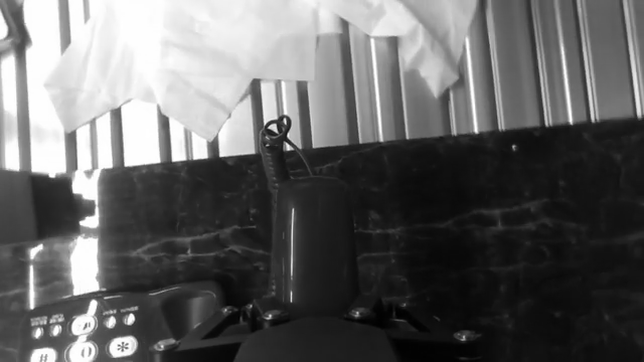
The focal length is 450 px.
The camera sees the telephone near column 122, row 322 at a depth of 331 millimetres.
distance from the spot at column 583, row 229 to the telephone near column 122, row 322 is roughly 366 millimetres
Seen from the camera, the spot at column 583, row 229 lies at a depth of 375 millimetres.
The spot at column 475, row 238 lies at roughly 375 millimetres from the camera.
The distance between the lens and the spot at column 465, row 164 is 379 millimetres.
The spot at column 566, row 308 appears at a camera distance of 371 millimetres.
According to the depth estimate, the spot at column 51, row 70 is 385 millimetres from the camera.
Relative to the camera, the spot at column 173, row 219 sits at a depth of 376 millimetres.
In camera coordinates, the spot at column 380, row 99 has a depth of 383 millimetres.
